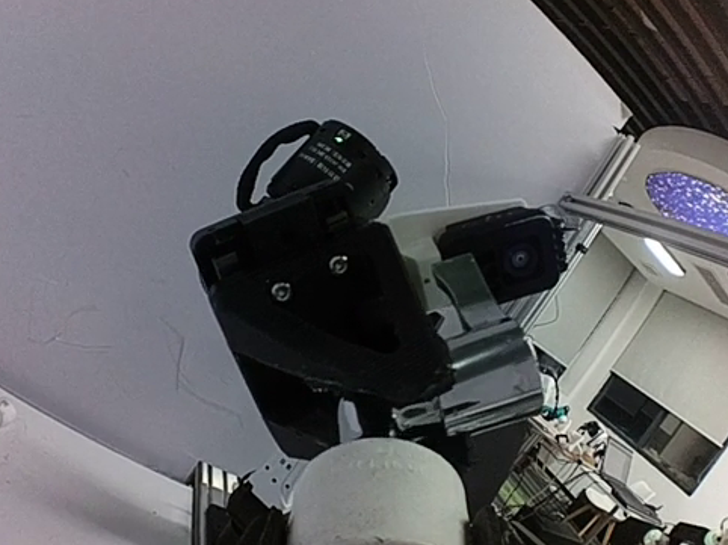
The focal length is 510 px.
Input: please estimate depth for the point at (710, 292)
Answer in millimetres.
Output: 4412 mm
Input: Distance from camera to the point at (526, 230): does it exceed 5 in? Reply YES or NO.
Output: YES
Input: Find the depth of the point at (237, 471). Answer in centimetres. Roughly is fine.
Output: 82 cm
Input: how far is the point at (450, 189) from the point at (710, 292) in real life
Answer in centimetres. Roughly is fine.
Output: 498 cm
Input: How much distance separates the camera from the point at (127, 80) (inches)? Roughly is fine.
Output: 24 in
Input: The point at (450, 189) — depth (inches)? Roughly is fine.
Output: 31 in
